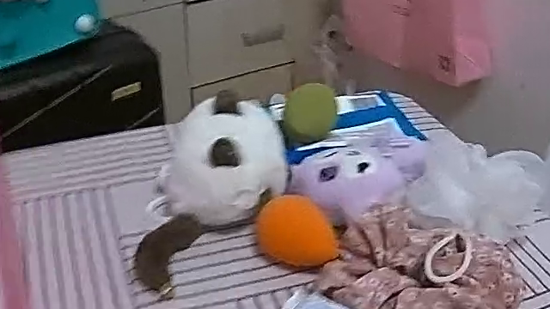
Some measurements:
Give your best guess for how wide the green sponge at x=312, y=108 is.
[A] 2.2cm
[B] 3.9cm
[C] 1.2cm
[B] 3.9cm
